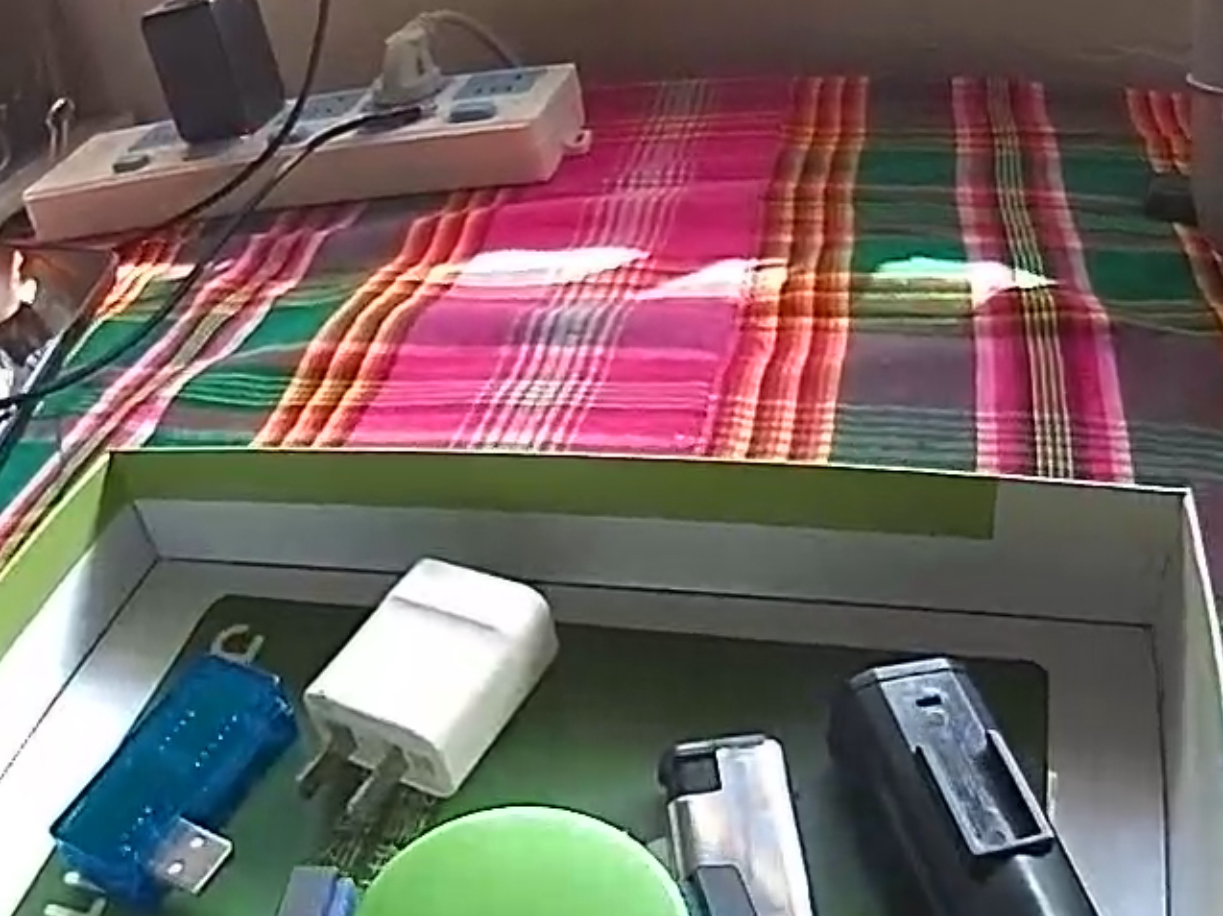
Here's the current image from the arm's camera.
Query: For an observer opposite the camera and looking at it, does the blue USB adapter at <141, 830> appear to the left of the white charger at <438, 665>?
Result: No.
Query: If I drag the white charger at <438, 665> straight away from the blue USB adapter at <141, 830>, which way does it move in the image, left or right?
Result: Right.
